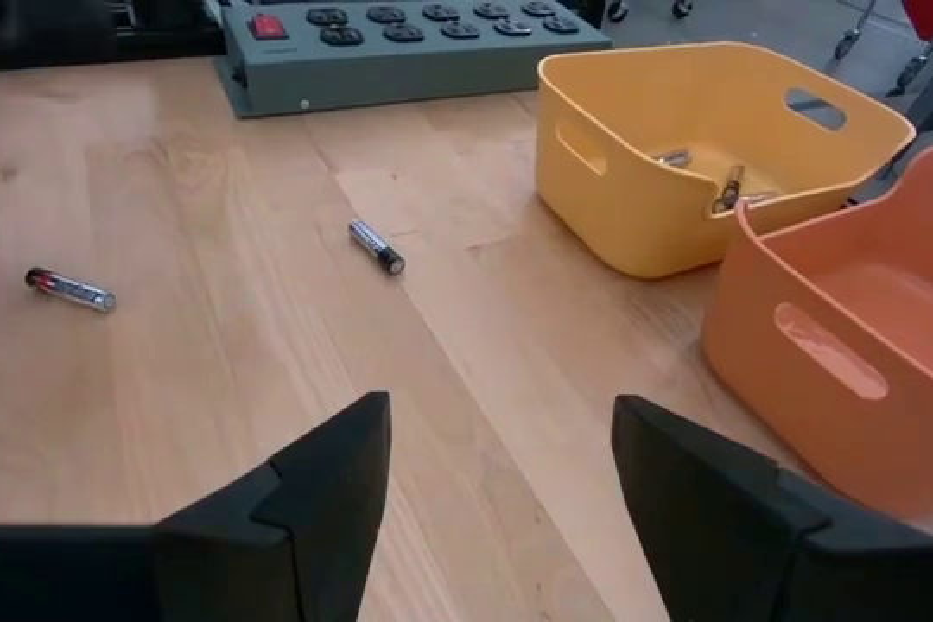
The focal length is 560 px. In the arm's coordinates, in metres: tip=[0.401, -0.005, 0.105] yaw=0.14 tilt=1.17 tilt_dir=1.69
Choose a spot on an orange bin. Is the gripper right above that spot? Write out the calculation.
Orange bin: pixel (904, 256)
Spot straight below the gripper: (468, 610)
Gap right in the image ≈ 0.266 m
Gap up in the image ≈ 0.198 m
Image right, in the arm's axes = (cos(yaw), sin(yaw)) = (cos(0.14), sin(0.14)) = (0.990, 0.140)
Image up, in the arm's axes = (-sin(yaw), cos(yaw)) = (-0.140, 0.990)
Move = gap right × image right + gap up × image up = 0.266 × (0.990, 0.140) + 0.198 × (-0.140, 0.990) = (0.236, 0.233) m
Target = tip + move = (0.401, -0.005) + (0.236, 0.233) = (0.637, 0.228) m
Distance to move = √(0.236² + 0.233²) = 0.332 m
Lined up (within 0.02 m)? 0.332 ≥ 0.02, so no
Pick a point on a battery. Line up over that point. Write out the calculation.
Battery: pixel (44, 279)
Spot straight below the gripper: (468, 610)
Gap right in the image ≈ -0.197 m
Gap up in the image ≈ 0.133 m
Image right, in the arm's axes = (cos(yaw), sin(yaw)) = (cos(0.14), sin(0.14)) = (0.990, 0.140)
Image up, in the arm's axes = (-sin(yaw), cos(yaw)) = (-0.140, 0.990)
Move = gap right × image right + gap up × image up = -0.197 × (0.990, 0.140) + 0.133 × (-0.140, 0.990) = (-0.214, 0.104) m
Target = tip + move = (0.401, -0.005) + (-0.214, 0.104) = (0.187, 0.099) m
Distance to move = √((-0.214)² + 0.104²) = 0.238 m
Already lined up (within 0.02 m)? 0.238 ≥ 0.02, so no
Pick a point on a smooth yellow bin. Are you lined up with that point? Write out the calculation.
Smooth yellow bin: pixel (643, 102)
Spot straight below the gripper: (468, 610)
Gap right in the image ≈ 0.125 m
Gap up in the image ≈ 0.314 m
Image right, in the arm's axes = (cos(yaw), sin(yaw)) = (cos(0.14), sin(0.14)) = (0.990, 0.140)
Image up, in the arm's axes = (-sin(yaw), cos(yaw)) = (-0.140, 0.990)
Move = gap right × image right + gap up × image up = 0.125 × (0.990, 0.140) + 0.314 × (-0.140, 0.990) = (0.080, 0.328) m
Target = tip + move = (0.401, -0.005) + (0.080, 0.328) = (0.481, 0.323) m
Distance to move = √(0.080² + 0.328²) = 0.338 m
Lined up (within 0.02 m)? 0.338 ≥ 0.02, so no
